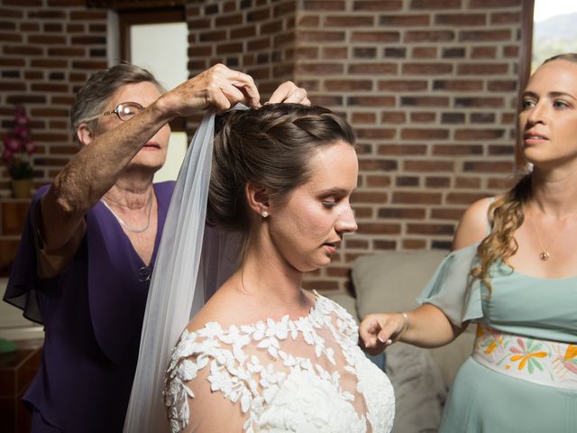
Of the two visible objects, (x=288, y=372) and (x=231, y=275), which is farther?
(x=231, y=275)

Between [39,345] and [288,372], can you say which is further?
[39,345]

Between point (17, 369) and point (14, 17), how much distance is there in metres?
2.53

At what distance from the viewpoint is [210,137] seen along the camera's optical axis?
4.36 feet

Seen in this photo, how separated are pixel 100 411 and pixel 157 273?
56cm

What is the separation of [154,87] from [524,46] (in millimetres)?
2313

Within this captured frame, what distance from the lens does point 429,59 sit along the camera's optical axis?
3.26m

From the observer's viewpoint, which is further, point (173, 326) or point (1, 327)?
point (1, 327)

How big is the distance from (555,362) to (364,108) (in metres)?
2.02

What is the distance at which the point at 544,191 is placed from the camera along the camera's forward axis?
5.75 feet

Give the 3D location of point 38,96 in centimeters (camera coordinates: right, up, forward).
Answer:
(-179, 86, 420)

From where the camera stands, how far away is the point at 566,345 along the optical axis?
63.4 inches

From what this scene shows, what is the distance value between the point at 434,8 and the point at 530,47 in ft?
1.90

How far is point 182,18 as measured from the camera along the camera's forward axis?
4133 millimetres

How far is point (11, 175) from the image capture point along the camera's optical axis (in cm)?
402

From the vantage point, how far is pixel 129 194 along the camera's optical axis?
177 centimetres

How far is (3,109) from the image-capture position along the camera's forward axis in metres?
4.20

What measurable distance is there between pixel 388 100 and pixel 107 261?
6.96 ft

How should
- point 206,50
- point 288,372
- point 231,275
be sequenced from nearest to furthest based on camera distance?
point 288,372, point 231,275, point 206,50

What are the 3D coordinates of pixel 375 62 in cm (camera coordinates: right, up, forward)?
(49, 86, 329)

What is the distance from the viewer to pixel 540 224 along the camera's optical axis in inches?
69.3

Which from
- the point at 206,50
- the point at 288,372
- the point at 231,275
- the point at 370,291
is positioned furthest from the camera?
the point at 206,50

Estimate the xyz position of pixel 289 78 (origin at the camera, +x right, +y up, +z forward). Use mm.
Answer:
(8, 791, 3352)
